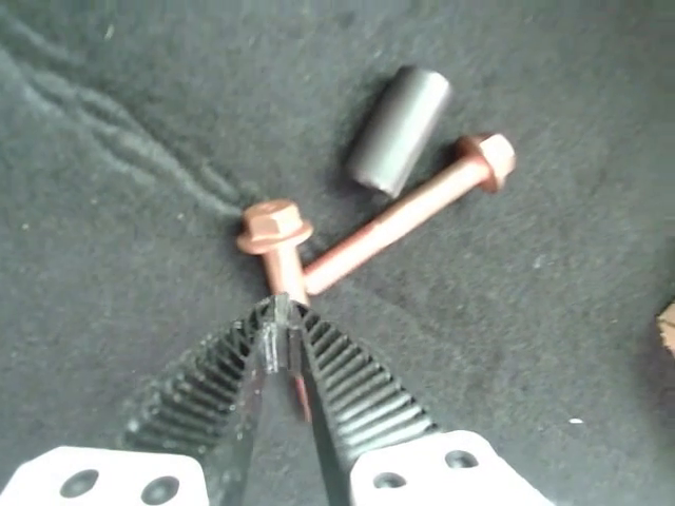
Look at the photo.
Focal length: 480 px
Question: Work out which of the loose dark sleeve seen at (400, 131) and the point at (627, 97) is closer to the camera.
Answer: The loose dark sleeve seen at (400, 131).

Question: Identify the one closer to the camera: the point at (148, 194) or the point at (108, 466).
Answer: The point at (108, 466).

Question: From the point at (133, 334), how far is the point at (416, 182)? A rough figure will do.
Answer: 0.10 meters.

